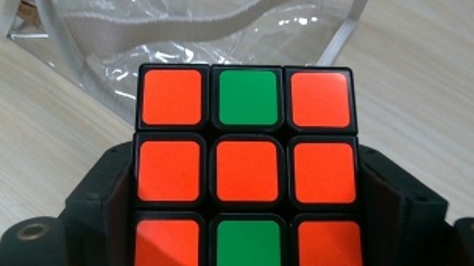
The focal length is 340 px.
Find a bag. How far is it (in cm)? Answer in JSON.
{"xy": [119, 10], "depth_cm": 29.9}
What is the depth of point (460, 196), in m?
0.25
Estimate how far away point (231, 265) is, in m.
0.08
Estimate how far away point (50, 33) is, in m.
0.14
